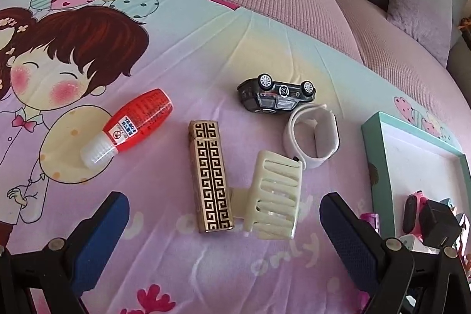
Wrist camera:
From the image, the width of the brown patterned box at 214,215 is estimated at 2.2 centimetres.
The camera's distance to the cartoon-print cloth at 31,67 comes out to 16.1 centimetres.
